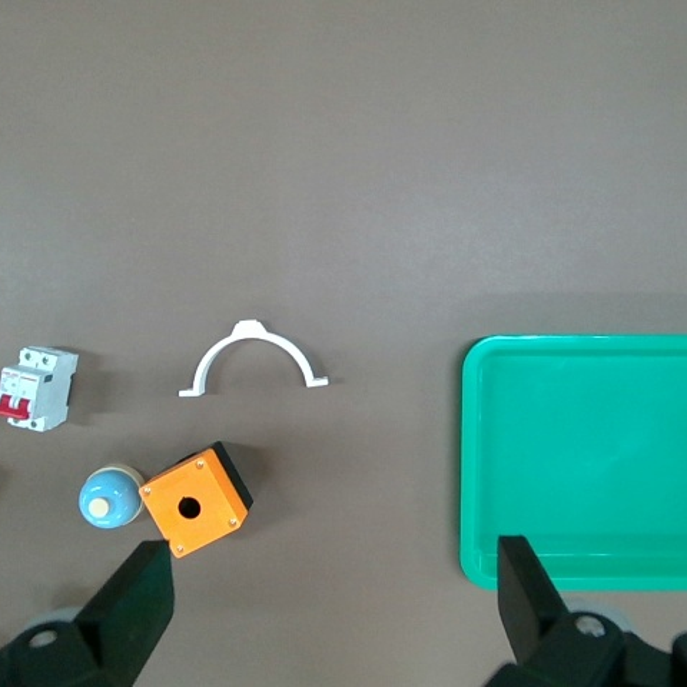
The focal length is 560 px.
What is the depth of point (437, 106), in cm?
55.6
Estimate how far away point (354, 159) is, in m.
0.560
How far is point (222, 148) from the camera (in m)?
0.560
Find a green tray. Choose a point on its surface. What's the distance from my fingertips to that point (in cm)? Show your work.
Where the fingertips would meet: at (334, 547), depth ≈ 16.4 cm
Green tray: at (633, 454), depth ≈ 58.3 cm
Ahead = object depth - fingertip depth = 58.3 - 16.4 = 41.9 cm
Right of the fingertips ≈ 28.8 cm
Down from the fingertips ≈ 5.5 cm
Distance = sqrt(ahead^2 + right^2 + down^2) = sqrt(41.9^2 + 28.8^2 + 5.5^2) = 51.1 cm
